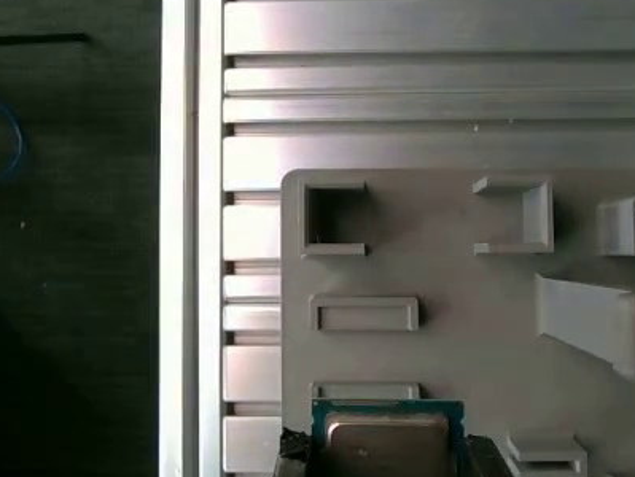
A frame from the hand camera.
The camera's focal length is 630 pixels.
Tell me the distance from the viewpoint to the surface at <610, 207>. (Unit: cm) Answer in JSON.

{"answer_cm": 32.7}

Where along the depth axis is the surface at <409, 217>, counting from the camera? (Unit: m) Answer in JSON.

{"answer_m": 0.350}

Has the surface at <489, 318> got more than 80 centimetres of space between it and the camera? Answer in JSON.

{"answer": false}

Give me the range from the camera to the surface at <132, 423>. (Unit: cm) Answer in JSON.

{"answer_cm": 123.8}

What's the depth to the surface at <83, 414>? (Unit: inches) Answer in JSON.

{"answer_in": 49.2}

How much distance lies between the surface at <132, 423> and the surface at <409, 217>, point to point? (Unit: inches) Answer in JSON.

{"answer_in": 41.0}

